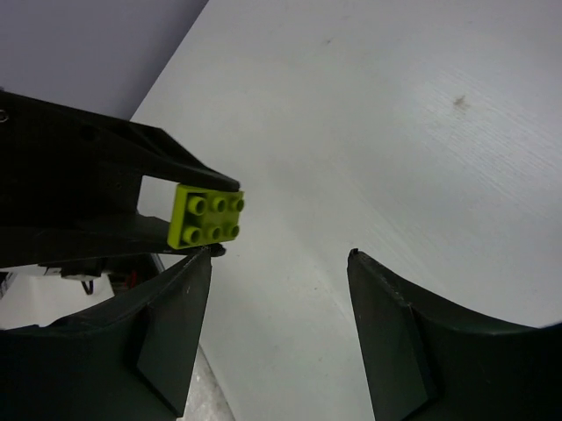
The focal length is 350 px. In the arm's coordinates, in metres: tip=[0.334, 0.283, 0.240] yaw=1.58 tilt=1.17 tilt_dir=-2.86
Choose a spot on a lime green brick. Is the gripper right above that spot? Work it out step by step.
Lime green brick: pixel (205, 215)
Where the gripper would land: (411, 276)
Error right in the image ≈ -0.048 m
Error up in the image ≈ 0.025 m
Image right, in the arm's axes = (cos(yaw), sin(yaw)) = (cos(1.58), sin(1.58)) = (-0.009, 1.000)
Image up, in the arm's axes = (-sin(yaw), cos(yaw)) = (-1.000, -0.009)
Move = error right × image right + error up × image up = -0.048 × (-0.009, 1.000) + 0.025 × (-1.000, -0.009) = (-0.025, -0.048) m
Target = tip + move = (0.334, 0.283) + (-0.025, -0.048) = (0.309, 0.235) m
Length of the move = √((-0.025)² + (-0.048)²) = 0.054 m
Lined up (within 0.02 m)? 0.054 ≥ 0.02, so no
